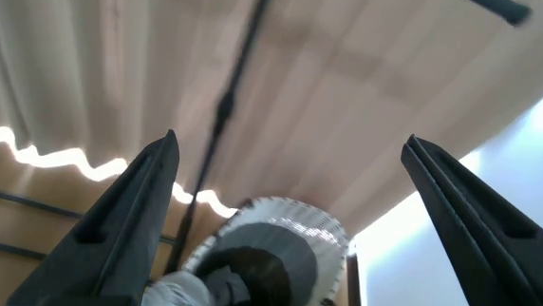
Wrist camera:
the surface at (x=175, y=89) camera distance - 91 cm
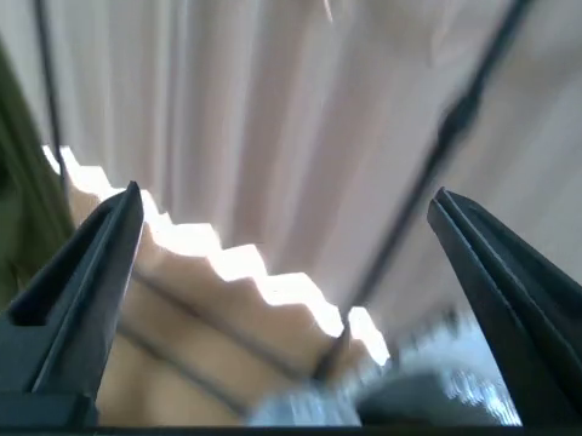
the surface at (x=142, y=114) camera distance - 99 cm
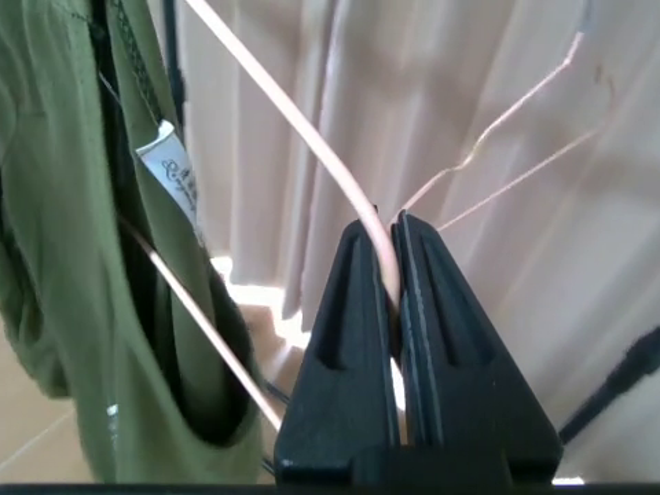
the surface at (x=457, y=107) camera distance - 72 cm
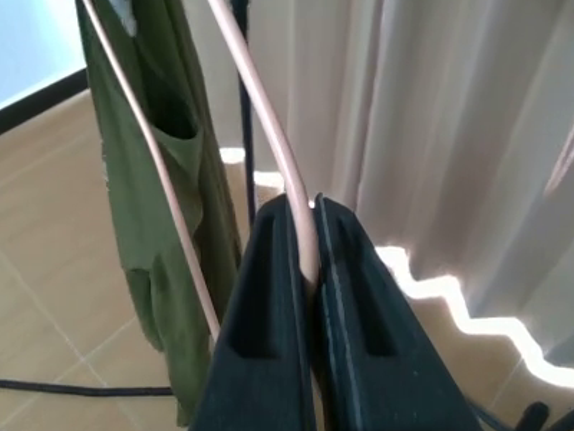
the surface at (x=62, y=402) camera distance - 111 cm
